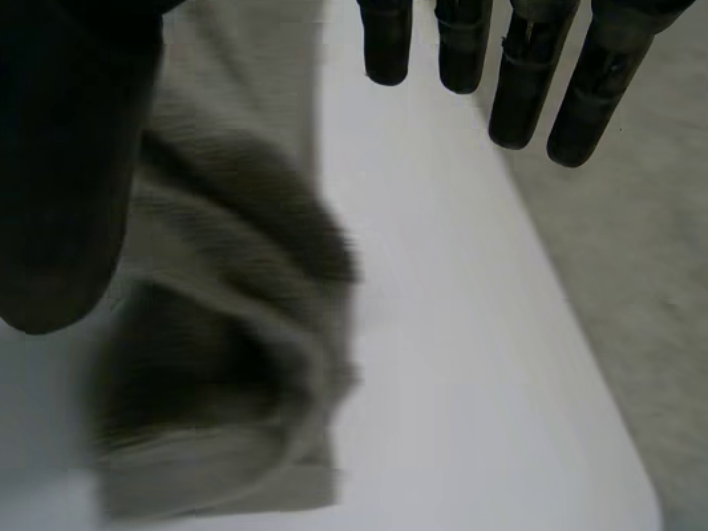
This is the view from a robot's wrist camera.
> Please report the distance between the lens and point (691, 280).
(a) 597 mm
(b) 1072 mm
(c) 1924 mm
a
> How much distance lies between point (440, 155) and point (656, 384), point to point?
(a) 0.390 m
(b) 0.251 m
a
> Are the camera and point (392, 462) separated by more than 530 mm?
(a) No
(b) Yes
a
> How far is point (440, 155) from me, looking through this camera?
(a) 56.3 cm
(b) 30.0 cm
a
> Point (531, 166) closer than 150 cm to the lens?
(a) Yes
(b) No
a
